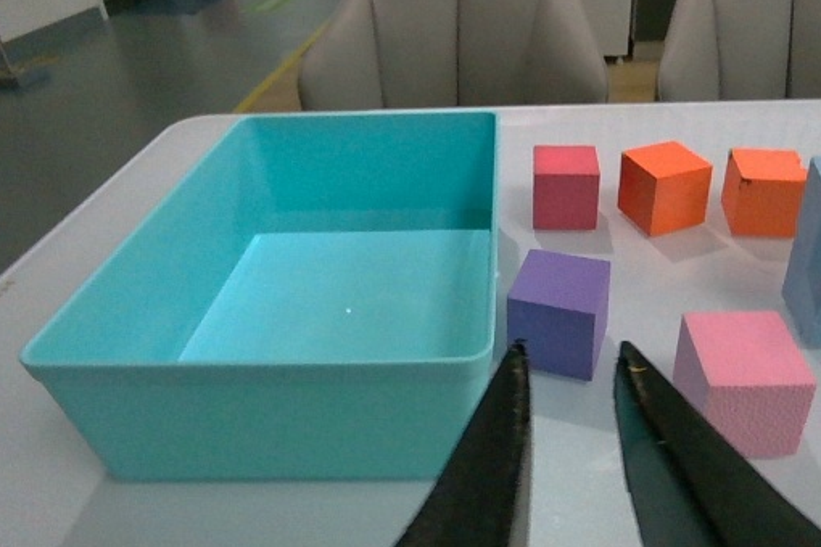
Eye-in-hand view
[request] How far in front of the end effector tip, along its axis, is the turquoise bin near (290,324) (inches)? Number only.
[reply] 12.2
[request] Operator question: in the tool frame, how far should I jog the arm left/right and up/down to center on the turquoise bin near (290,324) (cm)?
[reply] left 16.8; down 26.1
